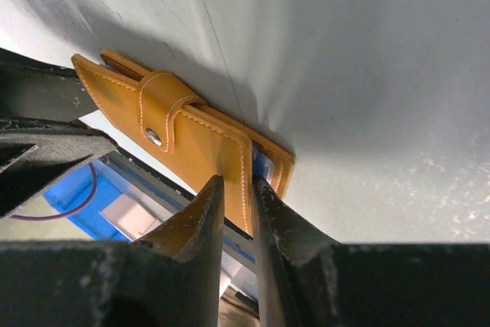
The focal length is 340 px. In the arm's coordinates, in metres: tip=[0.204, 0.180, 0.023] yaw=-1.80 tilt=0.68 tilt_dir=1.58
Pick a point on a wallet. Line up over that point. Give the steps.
Wallet: pixel (202, 144)
Spot straight below the gripper: (255, 158)
Offset right in the picture: about -0.015 m
Offset up in the picture: about 0.019 m
Picture right, in the arm's axes = (cos(yaw), sin(yaw)) = (cos(-1.80), sin(-1.80)) = (-0.227, -0.974)
Picture up, in the arm's axes = (-sin(yaw), cos(yaw)) = (0.974, -0.227)
Move = offset right * picture right + offset up * picture up = -0.015 * (-0.227, -0.974) + 0.019 * (0.974, -0.227) = (0.022, 0.010) m
Goal = tip + move = (0.204, 0.180) + (0.022, 0.010) = (0.226, 0.190) m
Distance to move = sqrt(0.022^2 + 0.010^2) = 0.024 m
Lined up to begin with (within 0.02 m)? 0.024 >= 0.02, so no
